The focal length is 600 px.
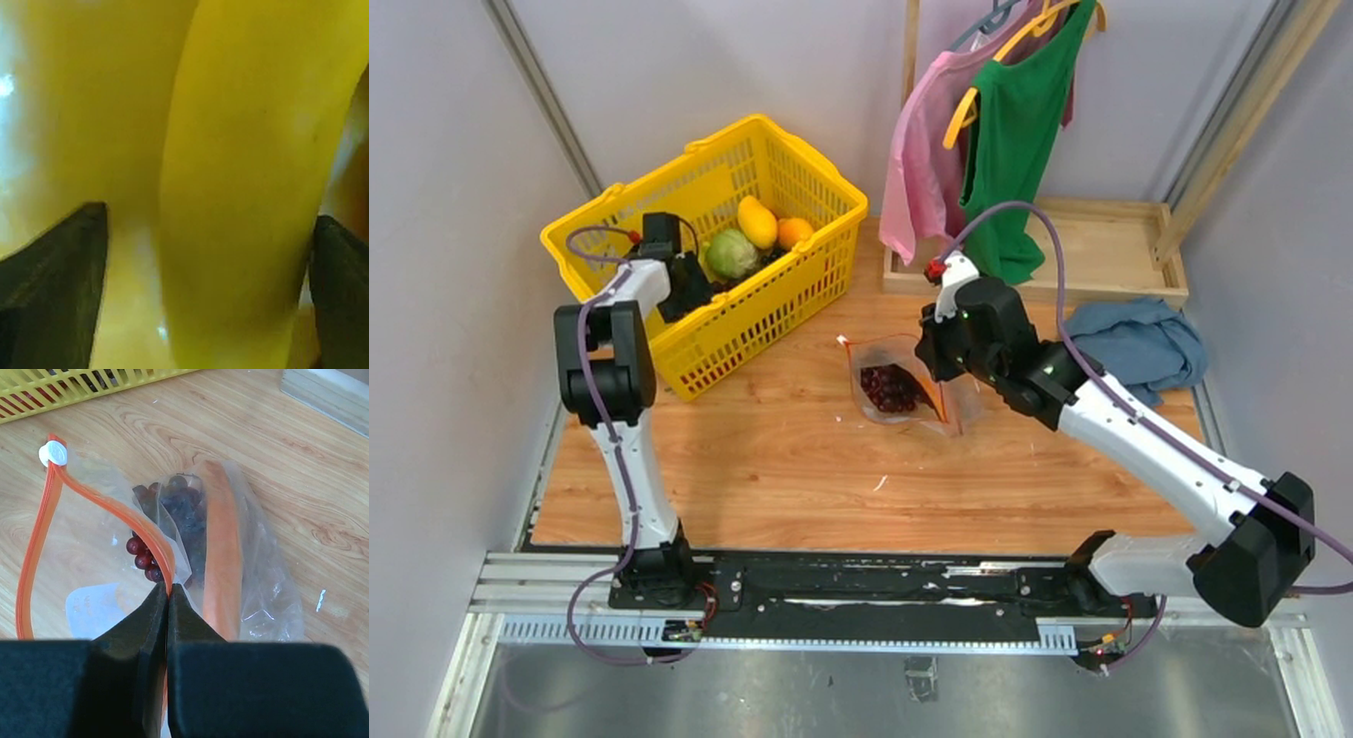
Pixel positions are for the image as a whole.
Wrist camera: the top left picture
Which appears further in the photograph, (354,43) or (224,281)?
(224,281)

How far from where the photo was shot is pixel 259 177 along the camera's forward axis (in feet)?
0.366

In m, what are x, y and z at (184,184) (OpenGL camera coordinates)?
(0.000, 0.000, -0.119)

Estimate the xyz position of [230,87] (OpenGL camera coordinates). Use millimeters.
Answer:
(8, 17, -106)

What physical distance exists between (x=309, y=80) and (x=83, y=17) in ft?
0.191

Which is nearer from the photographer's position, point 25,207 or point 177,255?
point 177,255

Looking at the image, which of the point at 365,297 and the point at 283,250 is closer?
the point at 365,297

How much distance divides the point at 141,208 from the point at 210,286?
36 millimetres

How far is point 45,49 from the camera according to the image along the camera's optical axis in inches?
5.36

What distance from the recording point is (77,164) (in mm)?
148

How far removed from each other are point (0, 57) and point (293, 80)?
0.231 ft

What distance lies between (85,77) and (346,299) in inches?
3.01

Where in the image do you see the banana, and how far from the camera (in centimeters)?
(322, 6), 9.5 centimeters

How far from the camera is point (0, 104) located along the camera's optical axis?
0.141m

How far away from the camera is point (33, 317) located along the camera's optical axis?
93 mm

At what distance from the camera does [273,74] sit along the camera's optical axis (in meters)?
0.102

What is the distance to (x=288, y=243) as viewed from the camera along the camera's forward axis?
0.401ft

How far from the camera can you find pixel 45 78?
0.456 ft
